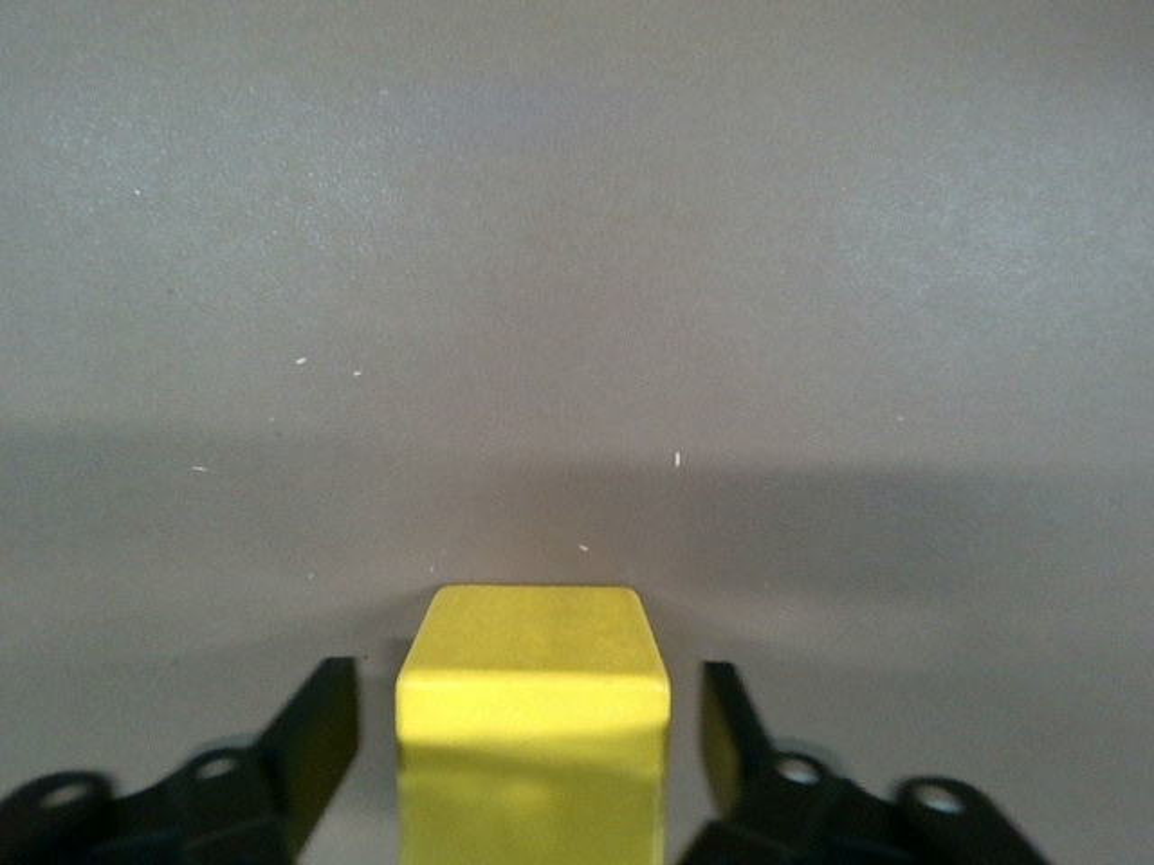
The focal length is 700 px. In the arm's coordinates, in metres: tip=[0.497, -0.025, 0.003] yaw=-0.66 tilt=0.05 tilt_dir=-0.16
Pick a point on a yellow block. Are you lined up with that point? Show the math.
Yellow block: at (531, 685)
Going straight down, the gripper lands at: (535, 689)
Error right in the image ≈ 0.000 m
Error up in the image ≈ 0.020 m
Image right, in the arm's axes = (cos(yaw), sin(yaw)) = (cos(-0.66), sin(-0.66)) = (0.790, -0.613)
Image up, in the arm's axes = (-sin(yaw), cos(yaw)) = (0.613, 0.790)
Move = error right × image right + error up × image up = 0.000 × (0.790, -0.613) + 0.020 × (0.613, 0.790) = (0.012, 0.016) m
Target = tip + move = (0.497, -0.025) + (0.012, 0.016) = (0.509, -0.009) m
Distance to move = √(0.012² + 0.016²) = 0.02000 m
Lined up (within 0.02 m)? 0.02000 ≥ 0.02, so no
